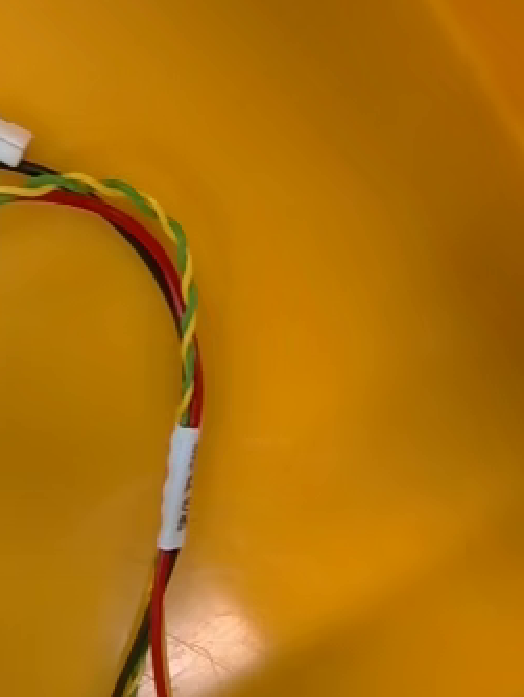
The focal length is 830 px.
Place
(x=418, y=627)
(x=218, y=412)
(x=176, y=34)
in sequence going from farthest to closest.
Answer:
(x=418, y=627) > (x=218, y=412) > (x=176, y=34)

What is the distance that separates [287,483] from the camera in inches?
5.74

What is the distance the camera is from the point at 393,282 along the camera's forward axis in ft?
0.432

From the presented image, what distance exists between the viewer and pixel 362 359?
0.449 ft

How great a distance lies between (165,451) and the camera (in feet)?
0.465

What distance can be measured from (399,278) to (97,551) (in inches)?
2.86

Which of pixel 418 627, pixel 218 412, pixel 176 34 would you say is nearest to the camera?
pixel 176 34

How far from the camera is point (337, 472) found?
14.5 cm

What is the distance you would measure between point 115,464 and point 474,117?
3.20 inches

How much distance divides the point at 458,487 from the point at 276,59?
80mm

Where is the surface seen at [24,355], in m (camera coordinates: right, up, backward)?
(-0.038, -0.001, -0.134)

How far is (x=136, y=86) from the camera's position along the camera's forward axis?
0.388ft

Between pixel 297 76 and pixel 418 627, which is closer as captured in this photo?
pixel 297 76

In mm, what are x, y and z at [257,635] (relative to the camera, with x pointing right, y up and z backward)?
(-1, -55, -159)

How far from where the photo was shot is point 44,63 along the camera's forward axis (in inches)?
4.60

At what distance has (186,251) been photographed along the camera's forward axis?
122 millimetres

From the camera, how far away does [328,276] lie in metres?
0.131

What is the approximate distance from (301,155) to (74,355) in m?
0.048

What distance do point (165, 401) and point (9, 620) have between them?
0.055 metres

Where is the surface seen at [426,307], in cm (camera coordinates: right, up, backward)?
(2.7, 0.7, -13.4)

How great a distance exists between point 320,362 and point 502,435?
3.6 centimetres

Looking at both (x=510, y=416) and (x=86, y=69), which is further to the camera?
(x=510, y=416)

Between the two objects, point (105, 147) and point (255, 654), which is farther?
point (255, 654)
